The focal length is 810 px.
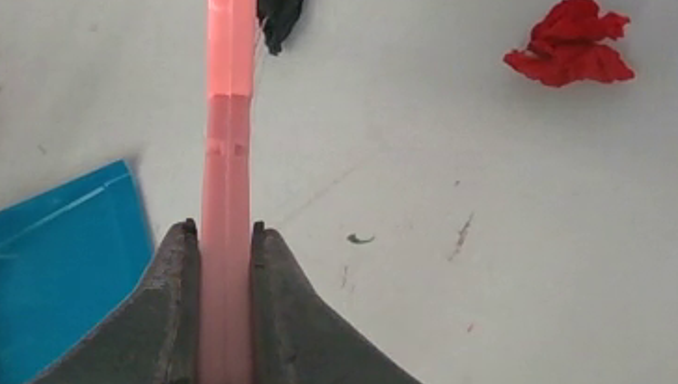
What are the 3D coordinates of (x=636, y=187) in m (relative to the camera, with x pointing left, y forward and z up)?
(-0.124, 0.359, 0.002)

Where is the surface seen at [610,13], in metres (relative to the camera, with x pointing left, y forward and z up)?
(-0.120, 0.376, 0.081)

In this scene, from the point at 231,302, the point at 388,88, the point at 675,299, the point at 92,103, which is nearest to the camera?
the point at 231,302

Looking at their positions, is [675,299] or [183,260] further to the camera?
[675,299]

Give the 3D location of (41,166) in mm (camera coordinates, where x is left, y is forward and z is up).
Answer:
(165, 429, 14)

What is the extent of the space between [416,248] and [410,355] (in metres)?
0.047

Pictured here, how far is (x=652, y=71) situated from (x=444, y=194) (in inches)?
4.17

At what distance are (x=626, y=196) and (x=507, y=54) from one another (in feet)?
0.267

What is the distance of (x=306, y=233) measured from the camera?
0.384 meters

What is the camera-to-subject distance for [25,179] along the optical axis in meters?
0.429

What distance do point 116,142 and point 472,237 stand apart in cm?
19.3

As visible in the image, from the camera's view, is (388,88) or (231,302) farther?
(388,88)

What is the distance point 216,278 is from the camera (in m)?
0.123

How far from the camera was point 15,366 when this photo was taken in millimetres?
395

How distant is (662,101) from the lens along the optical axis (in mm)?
368

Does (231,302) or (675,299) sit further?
(675,299)

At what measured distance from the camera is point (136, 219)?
40.5cm

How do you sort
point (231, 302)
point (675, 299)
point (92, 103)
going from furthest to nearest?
point (92, 103) → point (675, 299) → point (231, 302)

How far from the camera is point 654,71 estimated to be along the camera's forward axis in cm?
37.2

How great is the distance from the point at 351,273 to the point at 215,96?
0.745 ft

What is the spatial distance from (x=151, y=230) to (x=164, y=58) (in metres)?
0.097

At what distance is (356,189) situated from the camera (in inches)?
15.18

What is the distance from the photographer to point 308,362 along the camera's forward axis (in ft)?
0.290
